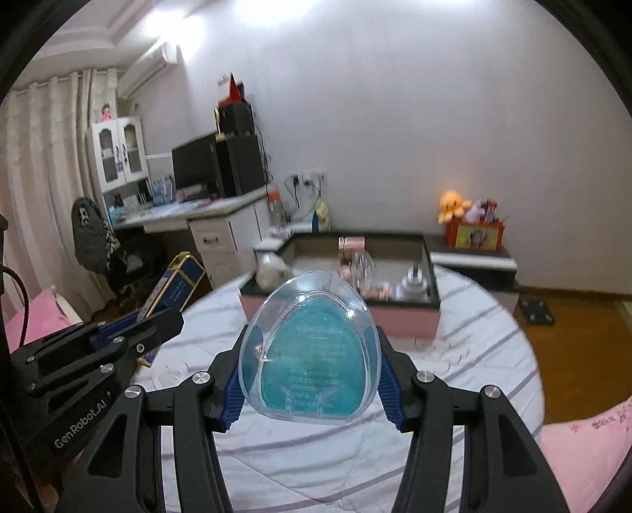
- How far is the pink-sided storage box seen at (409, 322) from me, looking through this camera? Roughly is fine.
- 11 in
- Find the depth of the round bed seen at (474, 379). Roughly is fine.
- 8 in
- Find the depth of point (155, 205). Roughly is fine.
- 73 in
